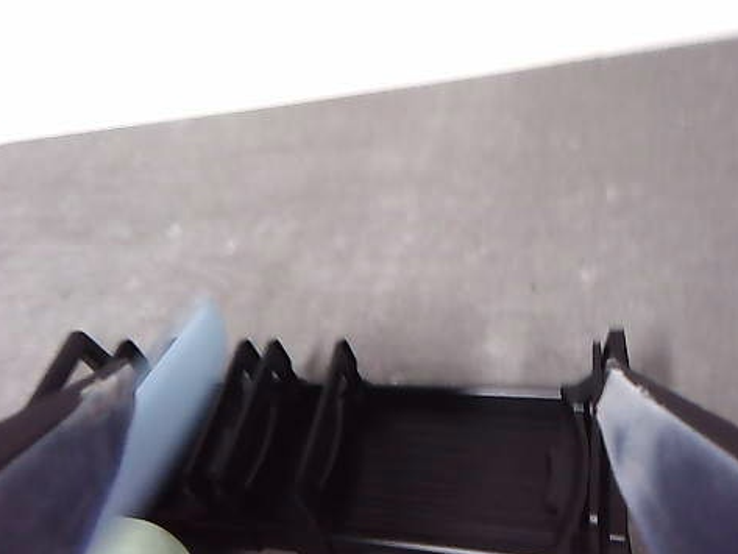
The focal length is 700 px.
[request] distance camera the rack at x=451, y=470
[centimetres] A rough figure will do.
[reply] 45
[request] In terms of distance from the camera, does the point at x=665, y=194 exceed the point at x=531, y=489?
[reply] Yes
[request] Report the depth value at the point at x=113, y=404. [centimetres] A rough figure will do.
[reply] 12
